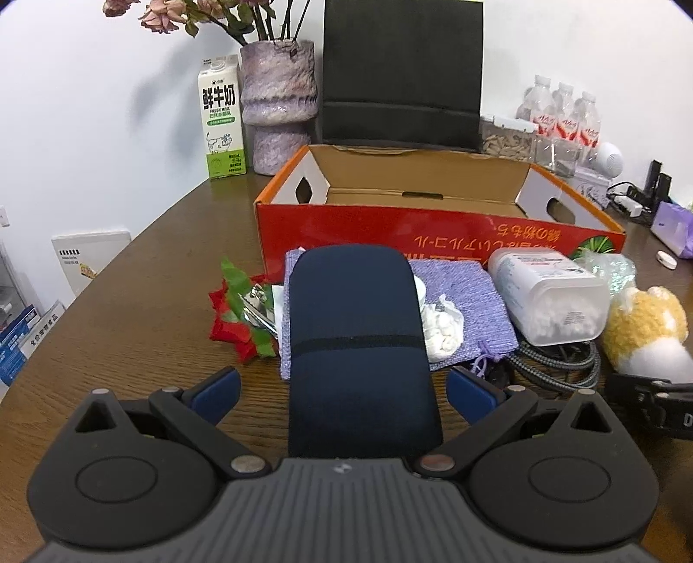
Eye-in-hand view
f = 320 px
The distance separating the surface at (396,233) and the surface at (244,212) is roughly 25.7 centimeters.
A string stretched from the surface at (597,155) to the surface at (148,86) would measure 101.1 centimeters.
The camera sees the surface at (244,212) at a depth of 40.9 centimeters.
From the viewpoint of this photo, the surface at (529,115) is 47.7 centimeters away.
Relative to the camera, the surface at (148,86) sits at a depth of 53.1 centimeters.
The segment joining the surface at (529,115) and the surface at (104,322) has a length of 72.0 centimeters.
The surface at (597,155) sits 49.0 centimeters from the camera.
